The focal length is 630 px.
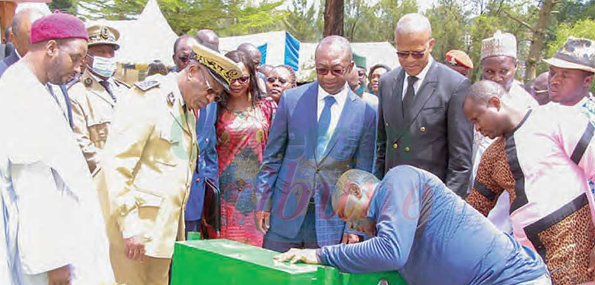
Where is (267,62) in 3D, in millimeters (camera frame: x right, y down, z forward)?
(-807, -2171, 17029)

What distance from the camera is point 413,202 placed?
2667mm

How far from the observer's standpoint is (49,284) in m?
2.61

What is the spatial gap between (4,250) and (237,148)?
7.60ft

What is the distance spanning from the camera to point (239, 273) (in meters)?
2.62

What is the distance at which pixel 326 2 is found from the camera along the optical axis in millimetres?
9352

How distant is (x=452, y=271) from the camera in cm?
270

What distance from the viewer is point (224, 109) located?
15.6 feet

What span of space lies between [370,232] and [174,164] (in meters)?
1.28

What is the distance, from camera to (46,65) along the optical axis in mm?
2767

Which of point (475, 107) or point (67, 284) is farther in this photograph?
point (475, 107)

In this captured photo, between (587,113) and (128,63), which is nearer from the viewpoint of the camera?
(587,113)

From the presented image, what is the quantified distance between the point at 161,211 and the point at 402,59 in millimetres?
1693

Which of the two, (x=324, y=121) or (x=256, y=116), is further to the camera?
(x=256, y=116)

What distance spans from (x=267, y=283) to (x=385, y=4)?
42.9 metres

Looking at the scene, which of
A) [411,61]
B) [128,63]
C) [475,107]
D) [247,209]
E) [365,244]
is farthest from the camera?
[128,63]

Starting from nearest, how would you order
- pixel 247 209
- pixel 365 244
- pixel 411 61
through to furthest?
pixel 365 244
pixel 411 61
pixel 247 209

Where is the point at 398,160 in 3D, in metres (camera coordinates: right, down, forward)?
(0.62, 0.11, 3.85)

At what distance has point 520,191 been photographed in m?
3.20

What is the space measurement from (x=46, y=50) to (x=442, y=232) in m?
1.91

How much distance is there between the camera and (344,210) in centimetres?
277

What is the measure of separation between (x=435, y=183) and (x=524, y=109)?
871mm

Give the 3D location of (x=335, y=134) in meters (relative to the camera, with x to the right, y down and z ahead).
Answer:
(0.24, -0.05, 3.90)
